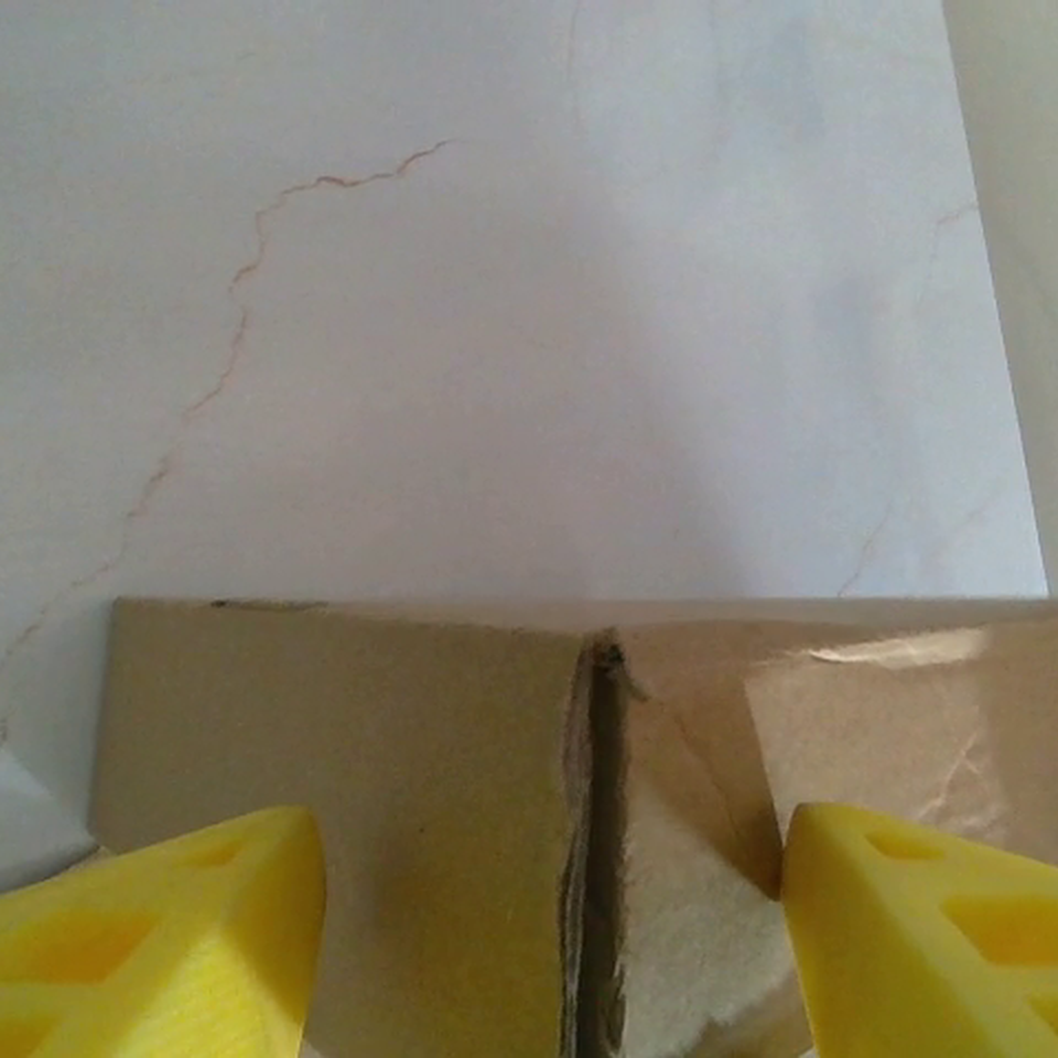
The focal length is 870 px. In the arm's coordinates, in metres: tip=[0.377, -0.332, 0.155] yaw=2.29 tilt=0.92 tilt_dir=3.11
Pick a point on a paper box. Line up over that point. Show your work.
Paper box: pixel (384, 750)
Going straight down, the gripper lands at: (553, 850)
Gap right in the image ≈ -0.008 m
Gap up in the image ≈ 0.010 m
Image right, in the arm's axes = (cos(yaw), sin(yaw)) = (cos(2.29), sin(2.29)) = (-0.659, 0.752)
Image up, in the arm's axes = (-sin(yaw), cos(yaw)) = (-0.752, -0.659)
Move = gap right · image right + gap up · image up = -0.008 · (-0.659, 0.752) + 0.010 · (-0.752, -0.659) = (-0.002, -0.013) m
Goal = tip + move = (0.377, -0.332) + (-0.002, -0.013) = (0.375, -0.345) m
Distance to move = √((-0.002)² + (-0.013)²) = 0.013 m
Lined up to begin with (within 0.02 m)? 0.013 < 0.02, so yes
